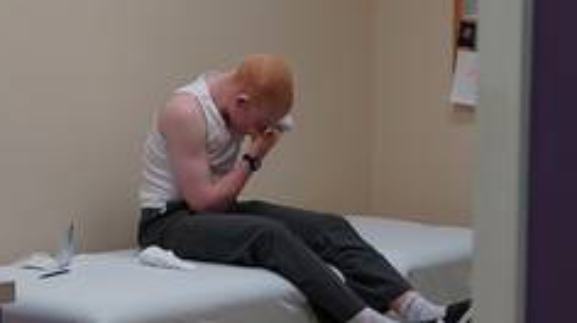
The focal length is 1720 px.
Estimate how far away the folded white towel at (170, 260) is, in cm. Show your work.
Endpoints: (137, 255), (195, 265)
True size ~ 15.9 cm
Apparent size = sqrt((195 - 137)**2 + (265 - 255)**2) = 59 px
Distance = focal length * true size / apparent size = 1720 * 15.9 / 59 = 463.5 cm
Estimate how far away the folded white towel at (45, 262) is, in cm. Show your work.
Endpoints: (19, 264), (71, 264)
True size ~ 13.9 cm
Apparent size = 71 - 19 = 52 px
Distance = focal length * true size / apparent size = 1720 * 13.9 / 52 = 459.8 cm
